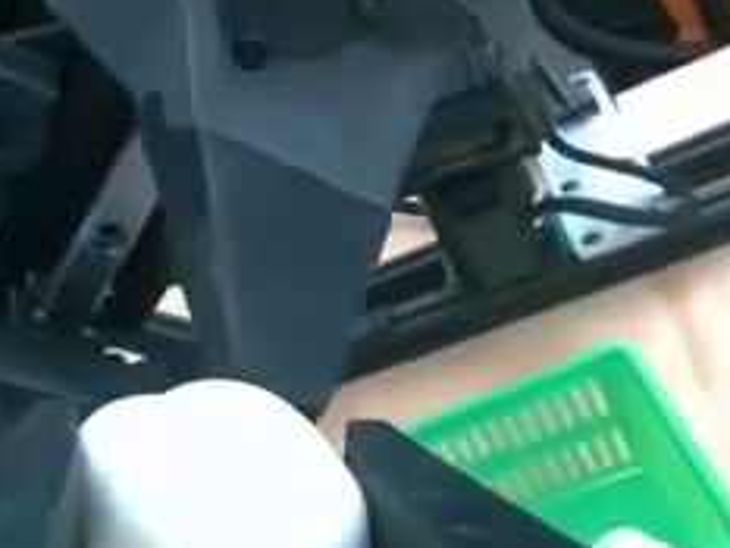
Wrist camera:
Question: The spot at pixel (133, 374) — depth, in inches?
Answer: Maybe 7.3in.

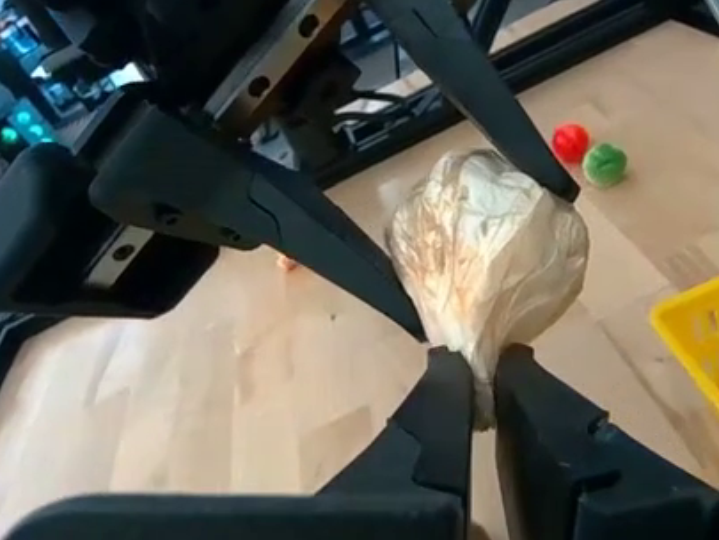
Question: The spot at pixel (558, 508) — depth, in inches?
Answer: Maybe 2.6in.

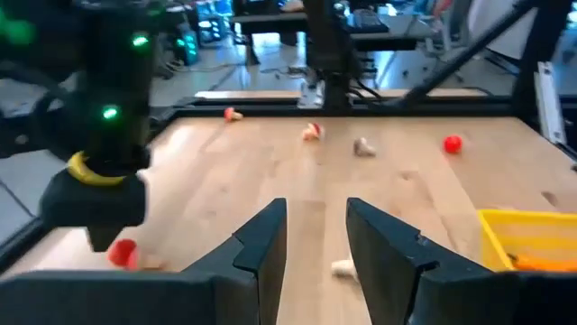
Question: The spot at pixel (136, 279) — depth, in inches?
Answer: Maybe 1.4in.

